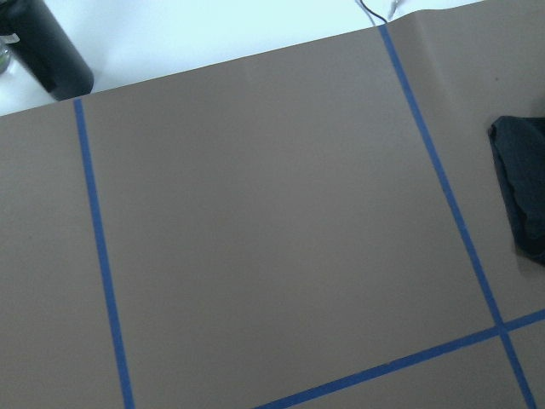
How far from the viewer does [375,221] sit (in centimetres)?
46.0

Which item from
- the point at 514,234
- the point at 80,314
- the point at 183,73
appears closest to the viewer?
the point at 80,314

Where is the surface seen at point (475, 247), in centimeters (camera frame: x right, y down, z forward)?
(23.3, 4.7, 45.6)

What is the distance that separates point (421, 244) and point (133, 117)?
0.375 m

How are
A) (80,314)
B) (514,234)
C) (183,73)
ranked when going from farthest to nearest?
(183,73)
(514,234)
(80,314)

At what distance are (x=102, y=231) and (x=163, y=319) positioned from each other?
122 mm

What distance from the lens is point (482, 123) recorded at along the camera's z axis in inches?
19.50

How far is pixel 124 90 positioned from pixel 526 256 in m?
0.519

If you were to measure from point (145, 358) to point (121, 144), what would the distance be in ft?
0.807

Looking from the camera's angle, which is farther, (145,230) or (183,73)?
(183,73)

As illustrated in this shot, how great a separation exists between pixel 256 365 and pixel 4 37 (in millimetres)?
481

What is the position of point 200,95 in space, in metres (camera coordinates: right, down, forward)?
(-0.090, -0.140, 0.495)

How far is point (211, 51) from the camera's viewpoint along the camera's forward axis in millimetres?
625

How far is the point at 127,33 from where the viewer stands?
62.8cm

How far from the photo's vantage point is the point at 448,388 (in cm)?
41.8

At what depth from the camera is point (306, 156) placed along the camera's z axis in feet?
1.570

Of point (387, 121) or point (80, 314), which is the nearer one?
point (80, 314)

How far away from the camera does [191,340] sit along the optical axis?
42.2cm

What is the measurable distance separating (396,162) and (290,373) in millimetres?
271

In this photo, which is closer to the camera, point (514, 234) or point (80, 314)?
point (80, 314)

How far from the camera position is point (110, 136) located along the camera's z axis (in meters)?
0.477

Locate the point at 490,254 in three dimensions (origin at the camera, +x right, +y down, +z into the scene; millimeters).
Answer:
(250, 55, 454)

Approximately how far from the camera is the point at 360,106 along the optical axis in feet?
1.630
